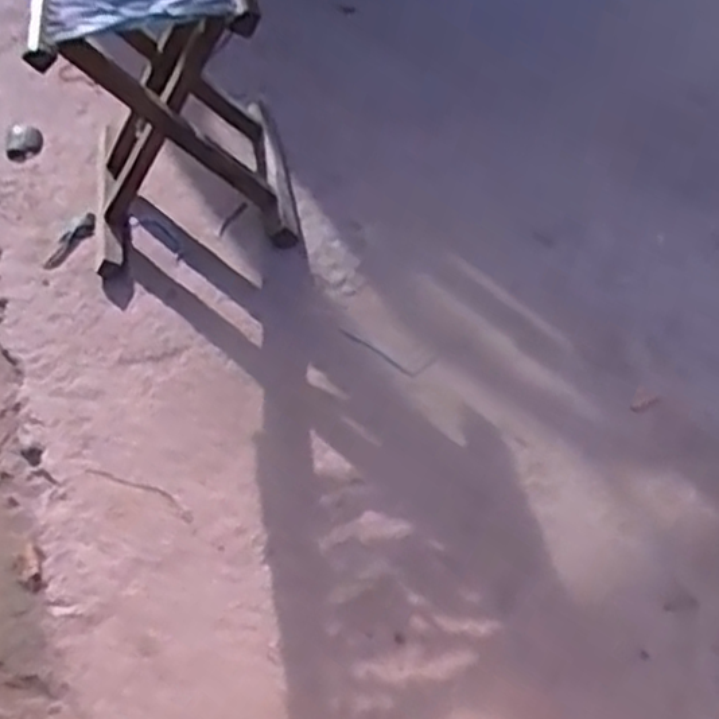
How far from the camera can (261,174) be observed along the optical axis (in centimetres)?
129.9

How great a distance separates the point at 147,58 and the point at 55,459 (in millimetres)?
546

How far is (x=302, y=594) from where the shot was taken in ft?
2.827

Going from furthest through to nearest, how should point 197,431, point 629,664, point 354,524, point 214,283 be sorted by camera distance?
point 214,283, point 197,431, point 354,524, point 629,664

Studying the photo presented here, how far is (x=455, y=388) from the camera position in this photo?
1036 mm

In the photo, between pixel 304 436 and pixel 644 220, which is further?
pixel 644 220

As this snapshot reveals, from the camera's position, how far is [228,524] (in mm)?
918

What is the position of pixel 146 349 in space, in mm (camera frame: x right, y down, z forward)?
(-237, -11, 1087)

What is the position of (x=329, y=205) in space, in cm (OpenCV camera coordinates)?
(-4.0, -20.0, 128.2)

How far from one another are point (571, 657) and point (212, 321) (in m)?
0.534

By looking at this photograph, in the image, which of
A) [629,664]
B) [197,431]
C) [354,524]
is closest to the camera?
[629,664]

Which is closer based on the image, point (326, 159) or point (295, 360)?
point (295, 360)

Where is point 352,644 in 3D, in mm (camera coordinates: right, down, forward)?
(-6, 242, 831)

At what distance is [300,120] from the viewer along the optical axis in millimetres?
1414

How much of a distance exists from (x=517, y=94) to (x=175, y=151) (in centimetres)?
58.5

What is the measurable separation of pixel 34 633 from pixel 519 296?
0.640 m

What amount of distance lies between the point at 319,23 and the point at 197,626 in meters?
1.067

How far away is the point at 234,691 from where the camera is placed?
80.7 cm

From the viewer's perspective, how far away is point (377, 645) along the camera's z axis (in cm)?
83.1

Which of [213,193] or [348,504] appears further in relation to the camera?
[213,193]

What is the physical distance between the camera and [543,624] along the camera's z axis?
0.837 meters

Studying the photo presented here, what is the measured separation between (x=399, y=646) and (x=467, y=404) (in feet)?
0.917

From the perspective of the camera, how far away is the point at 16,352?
3.624 feet
